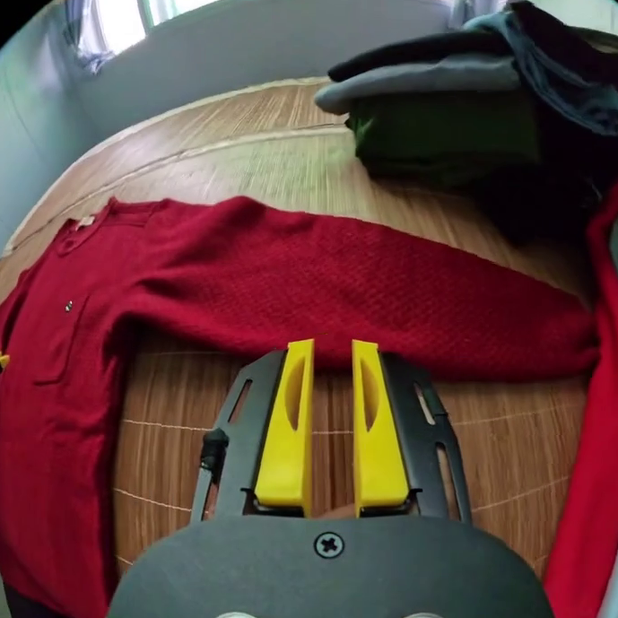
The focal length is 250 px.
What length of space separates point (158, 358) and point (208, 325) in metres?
0.073

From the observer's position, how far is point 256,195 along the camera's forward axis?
337 mm

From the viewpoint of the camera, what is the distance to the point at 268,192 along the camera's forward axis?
338mm

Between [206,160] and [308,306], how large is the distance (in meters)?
0.421

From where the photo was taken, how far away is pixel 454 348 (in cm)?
17.2

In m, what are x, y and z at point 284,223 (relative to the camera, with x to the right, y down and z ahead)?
(-0.028, -0.095, 0.276)

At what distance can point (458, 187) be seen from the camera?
31.2 cm

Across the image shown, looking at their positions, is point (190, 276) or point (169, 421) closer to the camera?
point (169, 421)

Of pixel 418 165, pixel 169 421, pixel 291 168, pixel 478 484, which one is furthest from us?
pixel 291 168

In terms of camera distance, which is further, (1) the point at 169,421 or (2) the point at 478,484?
(1) the point at 169,421

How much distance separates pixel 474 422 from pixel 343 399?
0.107 metres

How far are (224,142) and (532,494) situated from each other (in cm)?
72.4

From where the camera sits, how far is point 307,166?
0.367m

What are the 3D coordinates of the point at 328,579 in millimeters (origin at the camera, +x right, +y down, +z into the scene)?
(2, 51, 30)

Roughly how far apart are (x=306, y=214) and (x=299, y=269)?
0.257 feet

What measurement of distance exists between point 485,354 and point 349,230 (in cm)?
17.4

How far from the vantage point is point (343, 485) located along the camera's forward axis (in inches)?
5.58

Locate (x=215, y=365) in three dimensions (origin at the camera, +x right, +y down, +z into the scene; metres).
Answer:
(-0.081, 0.046, 0.206)

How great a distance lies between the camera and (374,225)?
248 millimetres

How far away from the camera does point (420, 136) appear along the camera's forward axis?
0.275m

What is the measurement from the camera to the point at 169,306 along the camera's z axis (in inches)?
8.47

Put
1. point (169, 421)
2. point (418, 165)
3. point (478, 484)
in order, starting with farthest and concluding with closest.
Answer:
point (418, 165) > point (169, 421) > point (478, 484)

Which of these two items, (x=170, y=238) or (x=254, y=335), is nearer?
(x=254, y=335)
